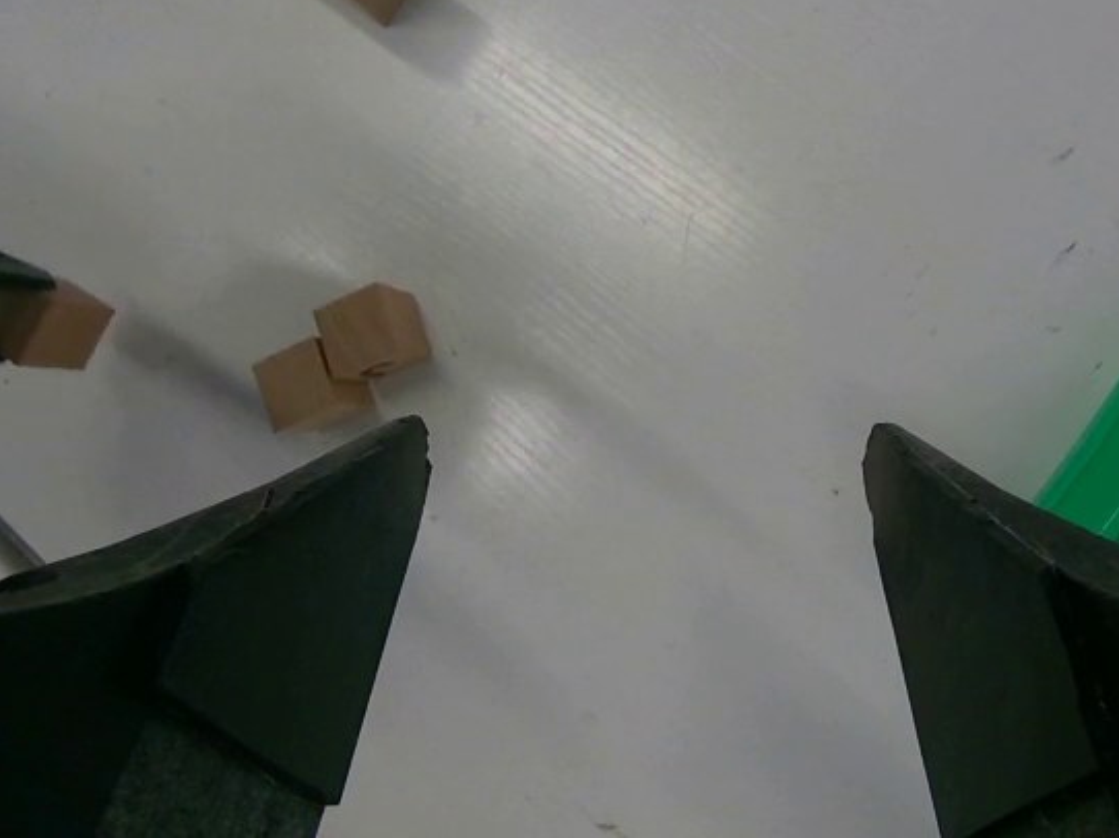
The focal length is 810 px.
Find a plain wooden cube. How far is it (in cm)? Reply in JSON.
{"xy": [52, 331], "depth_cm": 32.0}
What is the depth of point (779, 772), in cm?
30.1
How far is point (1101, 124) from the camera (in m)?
0.299
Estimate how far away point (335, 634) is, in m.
0.111
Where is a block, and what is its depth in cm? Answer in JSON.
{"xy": [374, 337], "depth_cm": 31.4}
